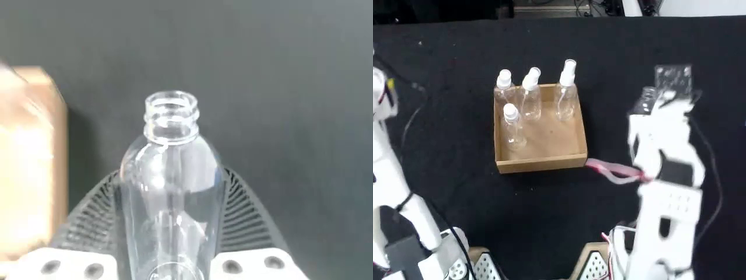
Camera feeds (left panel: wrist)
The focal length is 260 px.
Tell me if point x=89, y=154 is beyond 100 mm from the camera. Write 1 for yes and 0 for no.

1

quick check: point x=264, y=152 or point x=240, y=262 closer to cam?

Point x=240, y=262.

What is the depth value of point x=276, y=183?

278 mm.

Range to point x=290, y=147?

296 mm.

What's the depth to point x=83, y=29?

340 mm.

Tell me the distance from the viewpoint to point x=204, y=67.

332 mm.

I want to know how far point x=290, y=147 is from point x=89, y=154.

220 mm.

